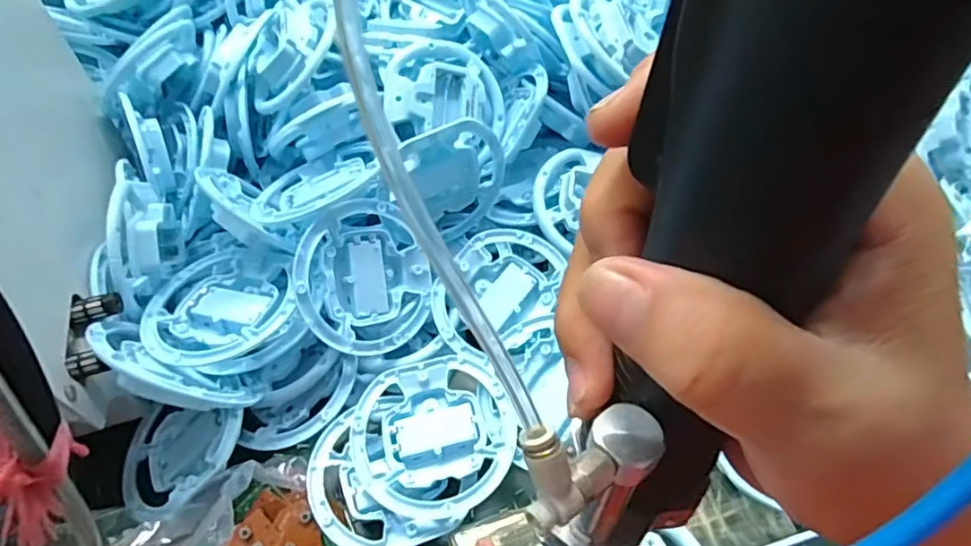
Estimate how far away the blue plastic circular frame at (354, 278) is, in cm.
41.4
